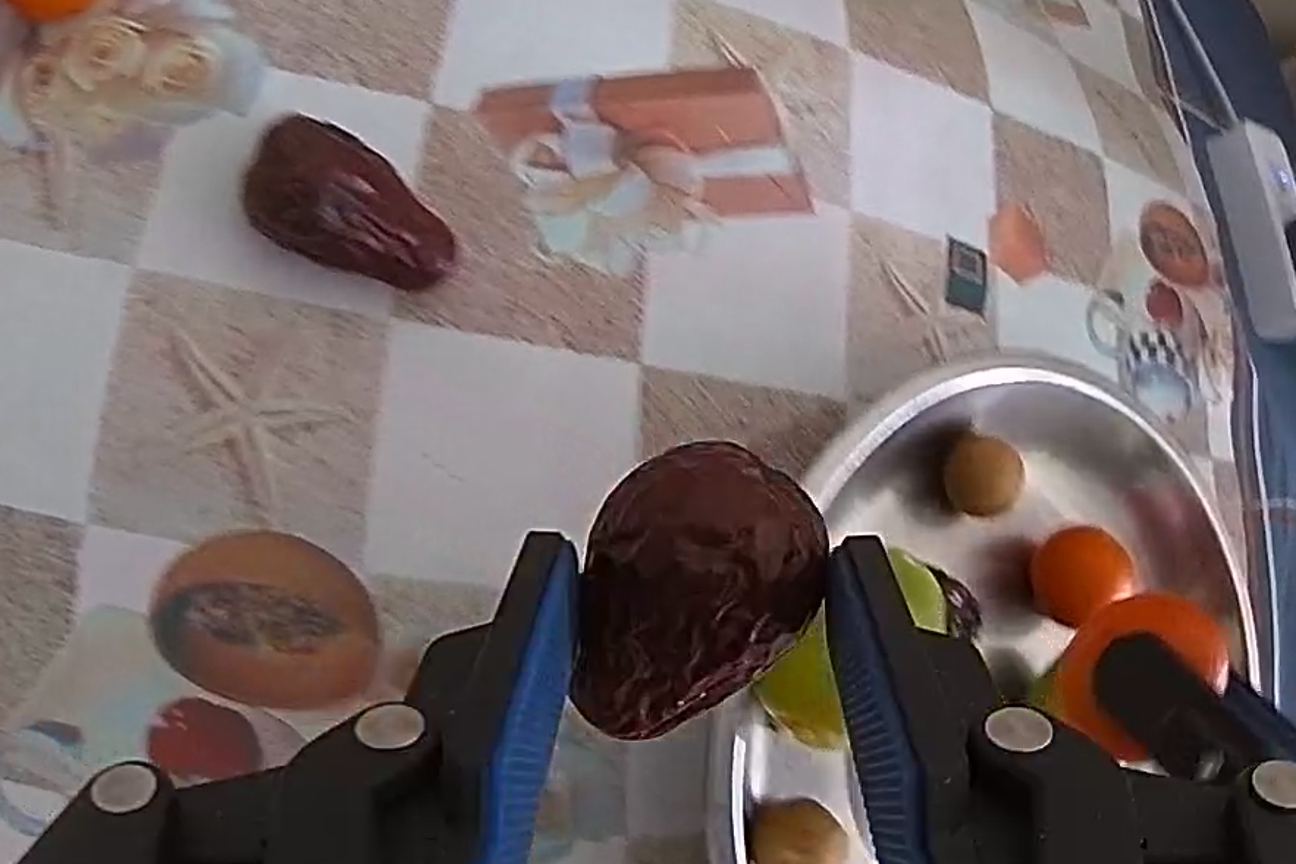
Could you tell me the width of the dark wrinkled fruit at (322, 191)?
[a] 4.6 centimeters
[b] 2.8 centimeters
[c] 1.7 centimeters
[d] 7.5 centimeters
b
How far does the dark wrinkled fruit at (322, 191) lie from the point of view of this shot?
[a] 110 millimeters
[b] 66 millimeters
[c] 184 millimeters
c
